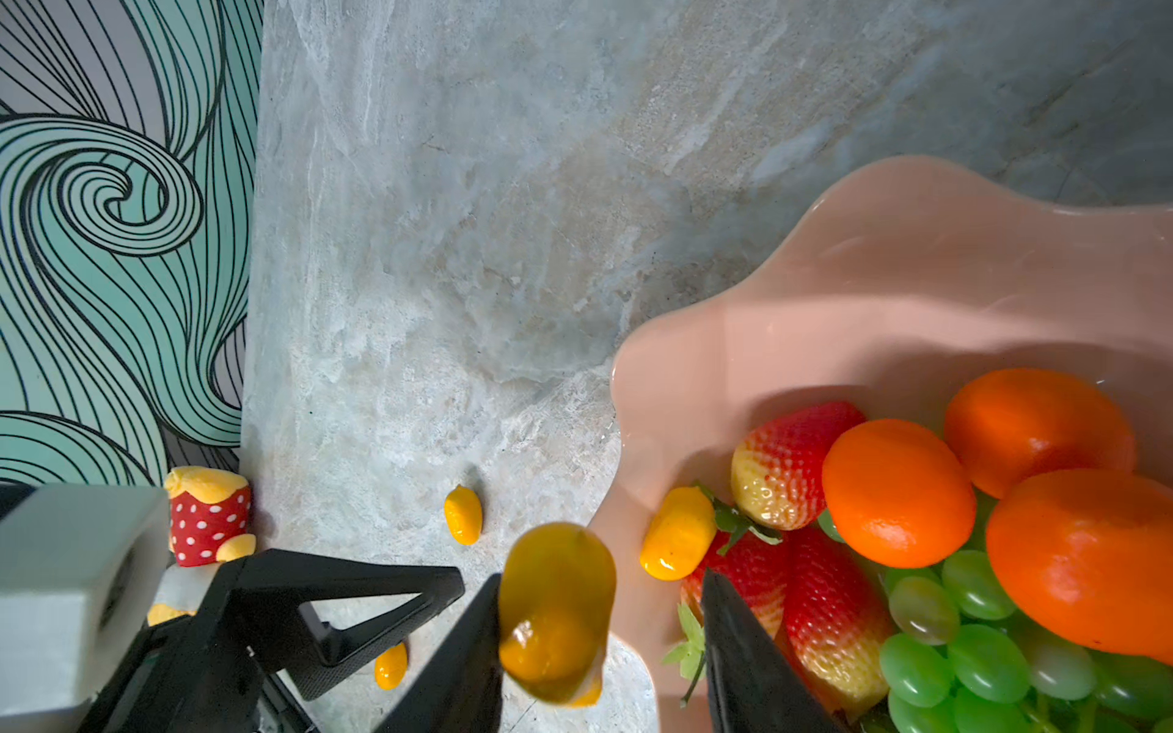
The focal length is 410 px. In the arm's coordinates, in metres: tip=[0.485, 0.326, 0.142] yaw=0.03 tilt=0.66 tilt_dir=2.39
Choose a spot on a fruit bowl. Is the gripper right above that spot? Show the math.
Fruit bowl: pixel (930, 278)
Spot straight below the gripper: (599, 597)
Offset right in the image: about 0.074 m
Offset up in the image: about 0.077 m
Image right, in the arm's axes = (cos(yaw), sin(yaw)) = (cos(0.03), sin(0.03)) = (1.000, 0.030)
Image up, in the arm's axes = (-sin(yaw), cos(yaw)) = (-0.030, 1.000)
Move = offset right * image right + offset up * image up = 0.074 * (1.000, 0.030) + 0.077 * (-0.030, 1.000) = (0.072, 0.079) m
New position = tip + move = (0.485, 0.326) + (0.072, 0.079) = (0.557, 0.405) m
Length of the move = sqrt(0.072^2 + 0.079^2) = 0.107 m
Lined up (within 0.02 m)? 0.107 >= 0.02, so no
